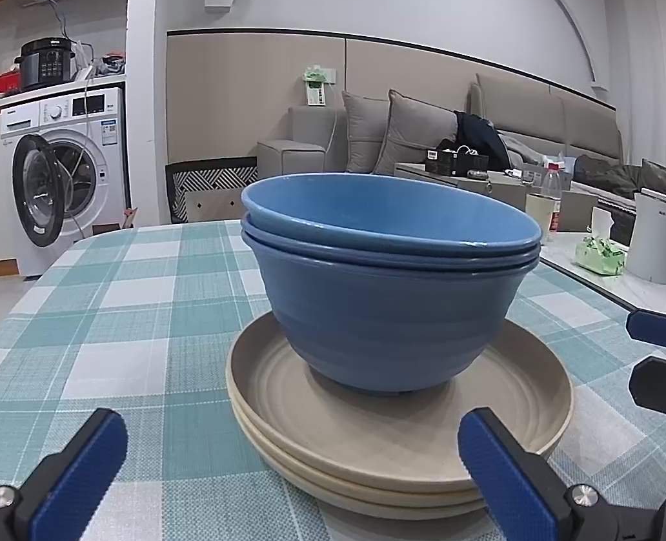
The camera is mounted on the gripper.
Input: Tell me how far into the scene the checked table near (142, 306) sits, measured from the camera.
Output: about 35.1 cm
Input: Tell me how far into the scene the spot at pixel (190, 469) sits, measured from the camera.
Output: about 17.5 cm
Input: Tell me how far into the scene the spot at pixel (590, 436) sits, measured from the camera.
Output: about 20.3 cm
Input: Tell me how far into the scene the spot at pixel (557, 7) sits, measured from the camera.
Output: about 241.3 cm
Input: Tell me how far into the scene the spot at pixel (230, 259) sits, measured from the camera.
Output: about 48.7 cm
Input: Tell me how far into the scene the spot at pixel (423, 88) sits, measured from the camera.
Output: about 234.0 cm
